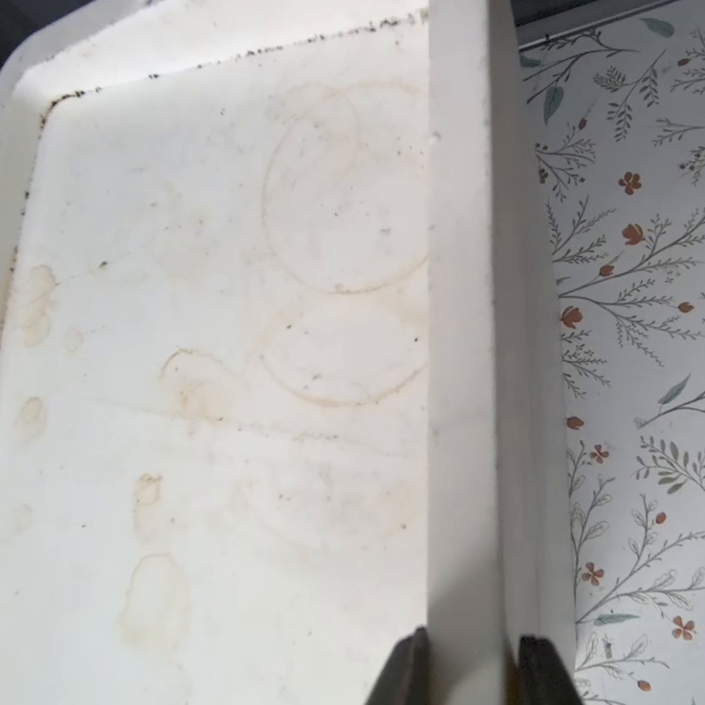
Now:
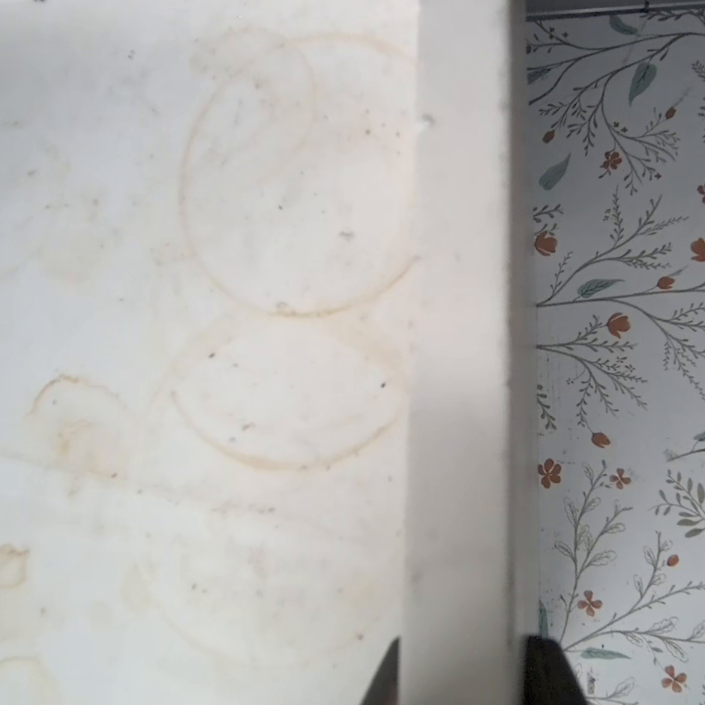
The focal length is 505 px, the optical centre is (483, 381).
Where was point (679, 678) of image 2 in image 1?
[688, 626]
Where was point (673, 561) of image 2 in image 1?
[661, 518]
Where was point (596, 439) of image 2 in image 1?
[571, 423]
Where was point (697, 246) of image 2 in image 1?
[628, 232]
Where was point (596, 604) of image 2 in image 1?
[599, 573]
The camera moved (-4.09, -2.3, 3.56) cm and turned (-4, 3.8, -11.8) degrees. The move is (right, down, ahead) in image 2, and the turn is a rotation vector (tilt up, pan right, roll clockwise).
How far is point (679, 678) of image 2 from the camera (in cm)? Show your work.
Same point in image 1: (688, 626)
Lens distortion: small, but non-square pixels can throw off triangulation
Depth ≈ 31.1 cm
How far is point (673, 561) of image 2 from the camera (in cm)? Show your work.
Same point in image 1: (661, 518)
Lens distortion: small, but non-square pixels can throw off triangulation
Depth ≈ 32.2 cm
